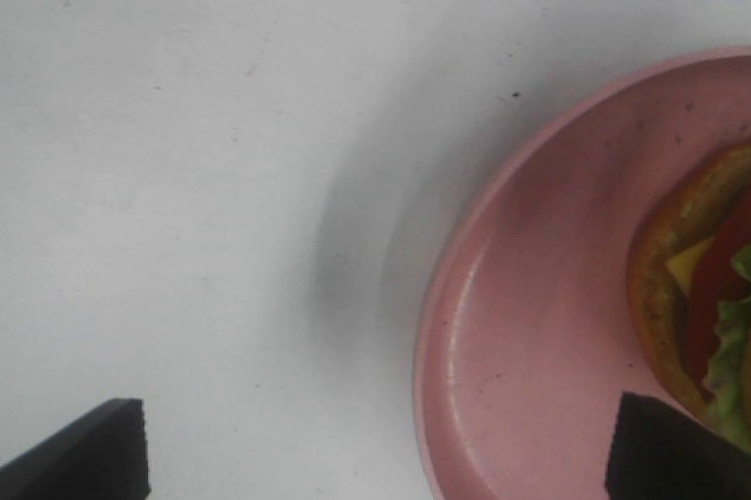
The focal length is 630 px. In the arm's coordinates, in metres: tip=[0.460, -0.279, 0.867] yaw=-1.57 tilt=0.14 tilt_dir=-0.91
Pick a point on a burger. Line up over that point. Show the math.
Burger: pixel (706, 268)
Going straight down, the gripper lands at: (337, 280)
Offset right in the image: about 0.104 m
Offset up in the image: about 0.016 m
Image right, in the arm's axes = (cos(yaw), sin(yaw)) = (cos(-1.57), sin(-1.57)) = (0.001, -1.000)
Image up, in the arm's axes = (-sin(yaw), cos(yaw)) = (1.000, 0.001)
Move = offset right * image right + offset up * image up = 0.104 * (0.001, -1.000) + 0.016 * (1.000, 0.001) = (0.016, -0.104) m
Target = tip + move = (0.460, -0.279) + (0.016, -0.104) = (0.476, -0.383) m
Length of the move = sqrt(0.016^2 + (-0.104)^2) = 0.105 m
Lined up before moving (within 0.02 m)? 0.105 >= 0.02, so no
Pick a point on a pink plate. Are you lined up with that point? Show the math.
Pink plate: pixel (528, 353)
Going straight down, the gripper lands at: (337, 280)
Offset right in the image: about 0.072 m
Offset up in the image: about -0.030 m
Image right, in the arm's axes = (cos(yaw), sin(yaw)) = (cos(-1.57), sin(-1.57)) = (0.001, -1.000)
Image up, in the arm's axes = (-sin(yaw), cos(yaw)) = (1.000, 0.001)
Move = offset right * image right + offset up * image up = 0.072 * (0.001, -1.000) + (-0.030) * (1.000, 0.001) = (-0.030, -0.072) m
Target = tip + move = (0.460, -0.279) + (-0.030, -0.072) = (0.430, -0.351) m
Length of the move = sqrt((-0.030)^2 + (-0.072)^2) = 0.078 m
Lined up (within 0.02 m)? 0.078 >= 0.02, so no
